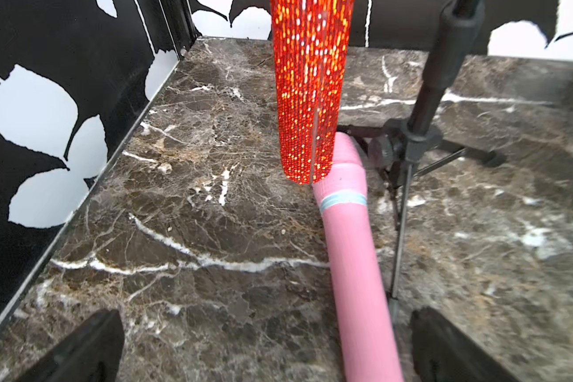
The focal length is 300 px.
What's the approach-axis offset to the black tripod stand at <396, 146> from the fingertips, in m? Roughly is fine. -> 0.13
Relative to my fingertips, how far to the side is the black tripod stand at <396, 146>, in m? Roughly is fine. -> right by 0.10
